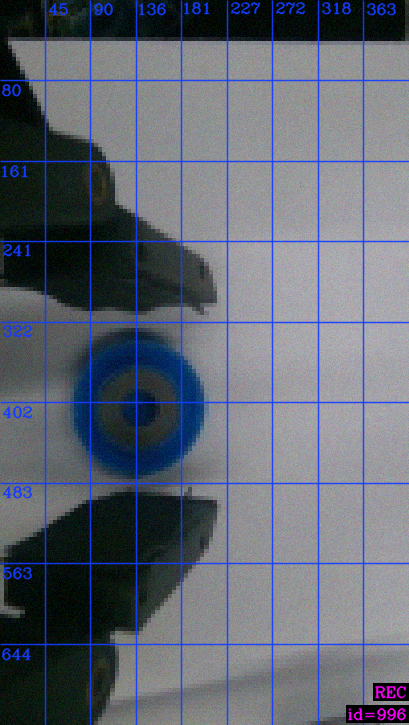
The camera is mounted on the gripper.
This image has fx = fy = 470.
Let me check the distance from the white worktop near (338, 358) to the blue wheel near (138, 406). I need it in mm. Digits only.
50
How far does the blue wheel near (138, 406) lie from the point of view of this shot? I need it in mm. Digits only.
106
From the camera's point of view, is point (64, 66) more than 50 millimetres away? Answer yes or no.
yes
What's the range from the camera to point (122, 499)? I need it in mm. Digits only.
105
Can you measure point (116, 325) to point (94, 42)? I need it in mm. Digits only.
66
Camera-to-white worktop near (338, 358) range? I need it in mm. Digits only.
116
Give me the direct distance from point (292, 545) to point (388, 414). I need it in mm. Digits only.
40
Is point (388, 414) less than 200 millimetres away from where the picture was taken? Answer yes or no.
yes
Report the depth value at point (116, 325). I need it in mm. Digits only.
111
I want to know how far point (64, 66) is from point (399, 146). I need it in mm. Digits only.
83
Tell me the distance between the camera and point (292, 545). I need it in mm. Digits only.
115
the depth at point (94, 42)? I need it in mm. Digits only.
109
